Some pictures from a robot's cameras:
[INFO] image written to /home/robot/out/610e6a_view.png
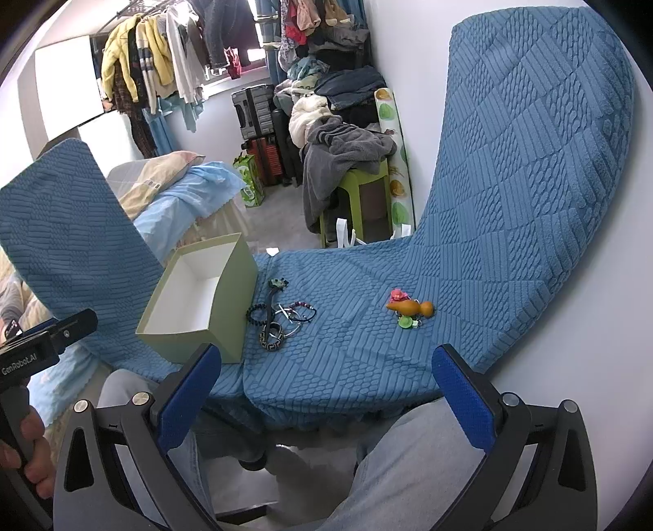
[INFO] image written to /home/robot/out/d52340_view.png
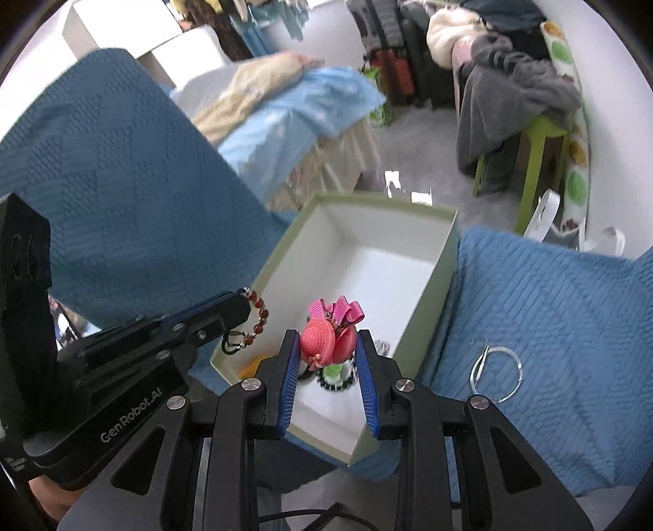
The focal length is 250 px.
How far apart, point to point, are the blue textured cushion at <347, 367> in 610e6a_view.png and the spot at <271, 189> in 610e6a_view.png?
About 1.786 metres
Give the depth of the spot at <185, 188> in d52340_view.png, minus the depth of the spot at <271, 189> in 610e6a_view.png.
-1.559 metres
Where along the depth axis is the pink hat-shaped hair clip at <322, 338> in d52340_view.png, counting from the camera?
About 0.111 metres
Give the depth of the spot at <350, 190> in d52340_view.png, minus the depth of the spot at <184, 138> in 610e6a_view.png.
-1.198 metres
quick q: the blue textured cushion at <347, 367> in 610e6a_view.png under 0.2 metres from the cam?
No
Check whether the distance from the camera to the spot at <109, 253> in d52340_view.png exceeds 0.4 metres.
No
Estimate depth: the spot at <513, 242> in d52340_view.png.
About 0.281 metres
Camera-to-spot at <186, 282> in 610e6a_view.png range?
About 0.523 metres
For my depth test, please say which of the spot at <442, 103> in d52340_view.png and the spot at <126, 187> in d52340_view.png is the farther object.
The spot at <442, 103> in d52340_view.png
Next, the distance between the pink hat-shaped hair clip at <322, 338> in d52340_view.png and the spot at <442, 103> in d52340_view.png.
About 1.682 metres
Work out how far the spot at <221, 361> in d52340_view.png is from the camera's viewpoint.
About 0.243 metres
